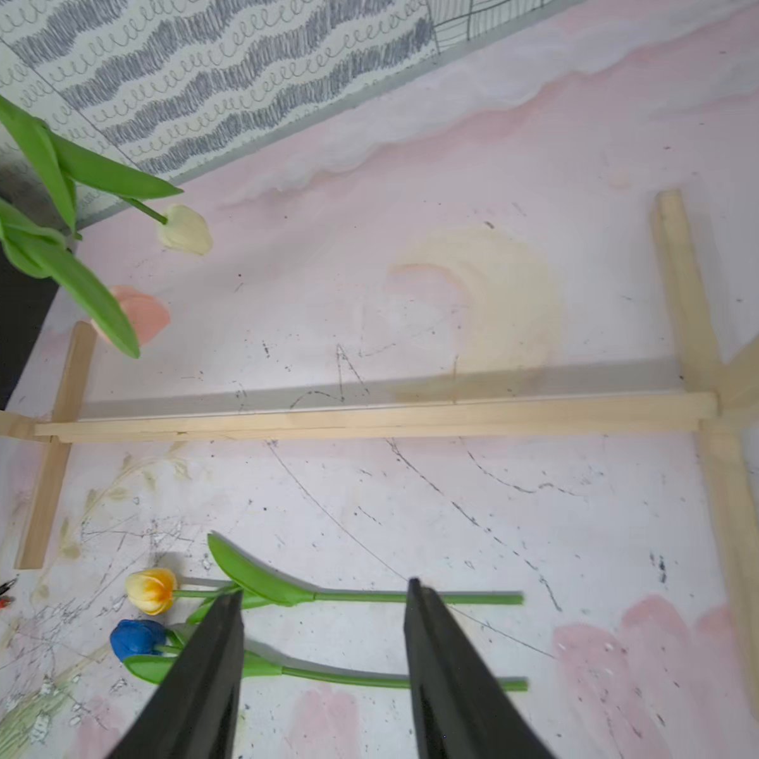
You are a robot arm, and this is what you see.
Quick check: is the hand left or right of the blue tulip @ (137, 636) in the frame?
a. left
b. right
b
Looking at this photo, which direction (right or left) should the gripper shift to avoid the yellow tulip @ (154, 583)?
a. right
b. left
a
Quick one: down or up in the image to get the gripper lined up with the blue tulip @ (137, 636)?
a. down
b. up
a
